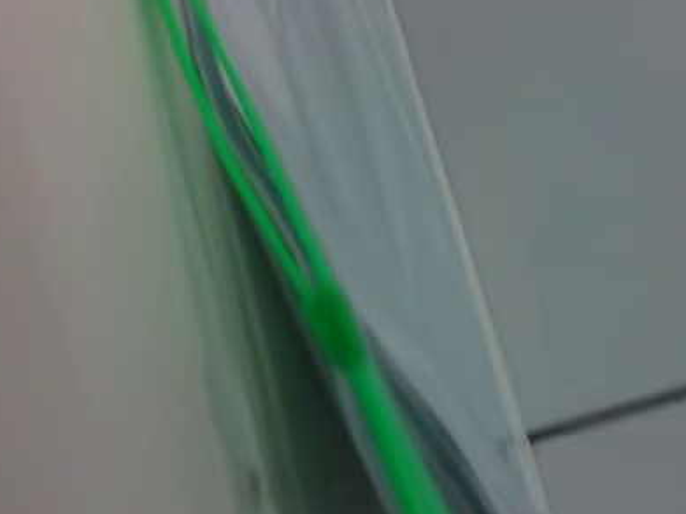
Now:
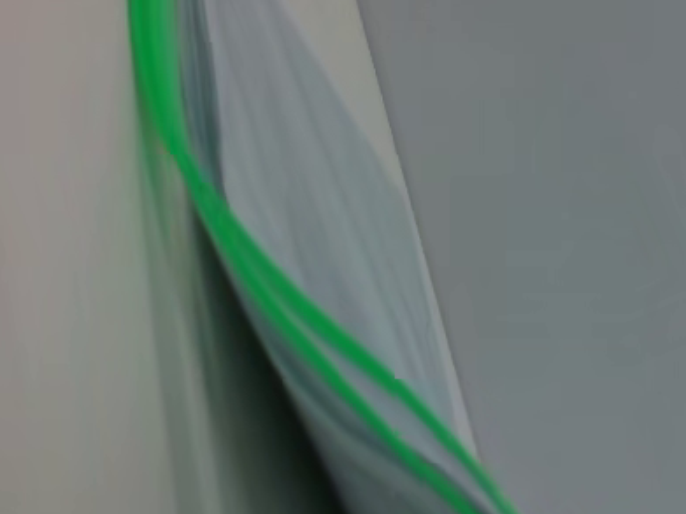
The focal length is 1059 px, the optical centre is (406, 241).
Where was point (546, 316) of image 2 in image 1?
[520, 58]
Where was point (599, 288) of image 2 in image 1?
[571, 27]
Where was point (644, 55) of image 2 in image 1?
out of view
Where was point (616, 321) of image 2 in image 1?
[589, 59]
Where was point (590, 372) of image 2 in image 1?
[563, 109]
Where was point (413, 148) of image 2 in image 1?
out of view
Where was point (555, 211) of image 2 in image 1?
out of view
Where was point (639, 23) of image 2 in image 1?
out of view
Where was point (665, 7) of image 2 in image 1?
out of view
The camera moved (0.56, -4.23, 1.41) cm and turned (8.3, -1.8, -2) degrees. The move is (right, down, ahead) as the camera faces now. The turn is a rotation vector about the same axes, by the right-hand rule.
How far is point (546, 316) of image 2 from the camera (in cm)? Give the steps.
Same point in image 1: (520, 58)
Lens distortion: small
Without the rotation = (520, 58) rotated by (-8.3, 1.8, 2) degrees = (556, 217)
Disparity in y = 217 - 316 = -99 px
Pixels from centre = 217 - 241 = -24 px
Depth = (focal length * move down - pixels from centre * move ahead) / disparity = (1059 * (-4.23) - (-24) * 1.41) / (-99) = (-4479.57 - (-33.84)) / (-99) = -4445.73 / (-99) = 44.9 cm
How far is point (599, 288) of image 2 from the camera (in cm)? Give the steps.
Same point in image 1: (571, 27)
Lens distortion: small
Without the rotation = (571, 27) rotated by (-8.3, 1.8, 2) degrees = (607, 189)
Disparity in y = 189 - 288 = -99 px
Pixels from centre = 189 - 241 = -52 px
Depth = (focal length * move down - pixels from centre * move ahead) / disparity = (1059 * (-4.23) - (-52) * 1.41) / (-99) = (-4479.57 - (-73.32)) / (-99) = -4406.25 / (-99) = 44.5 cm
